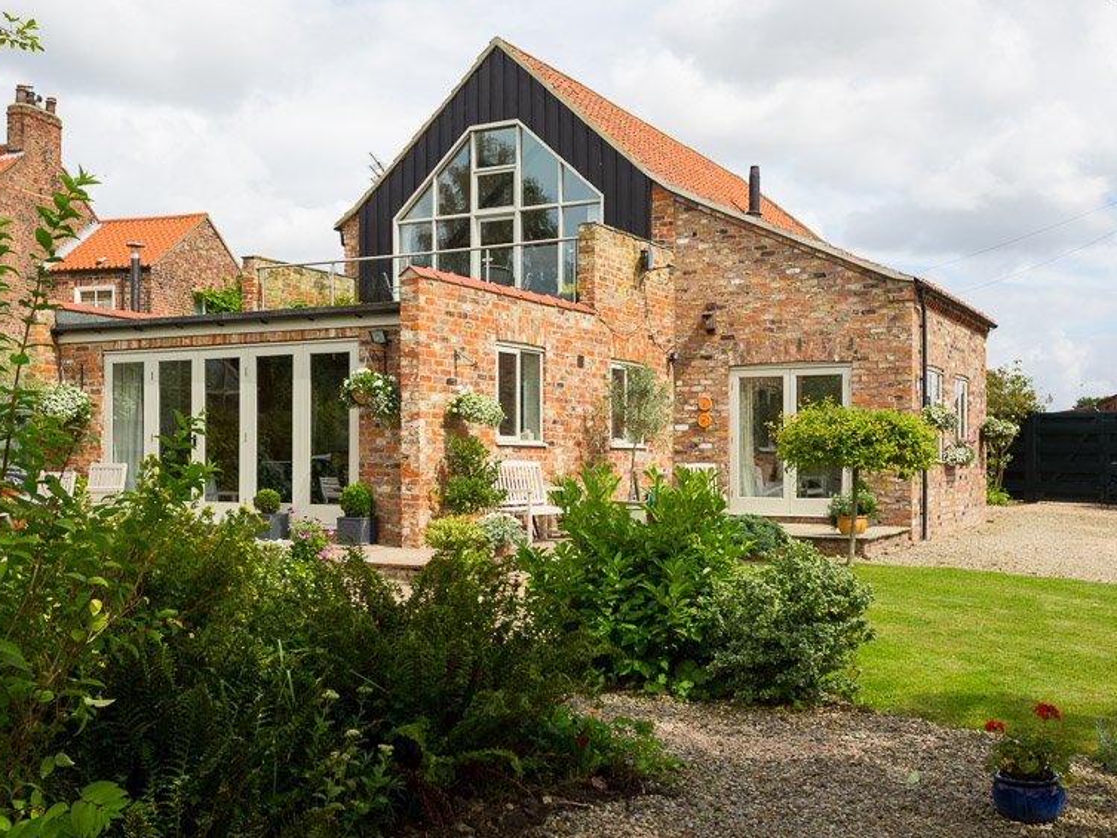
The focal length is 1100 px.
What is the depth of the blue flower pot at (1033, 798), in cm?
432.0
